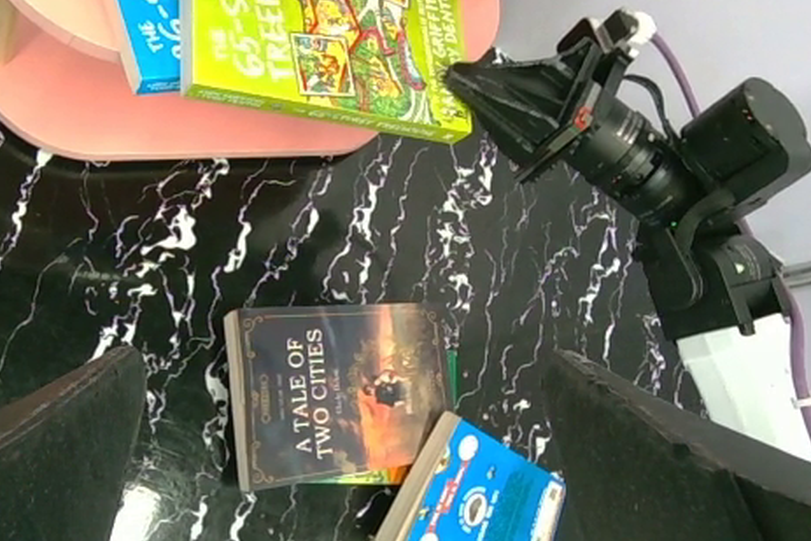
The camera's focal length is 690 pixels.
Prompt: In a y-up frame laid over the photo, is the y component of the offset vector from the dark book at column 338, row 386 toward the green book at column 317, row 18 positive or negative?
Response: positive

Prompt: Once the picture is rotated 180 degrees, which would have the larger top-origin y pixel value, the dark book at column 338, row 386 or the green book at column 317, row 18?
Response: the green book

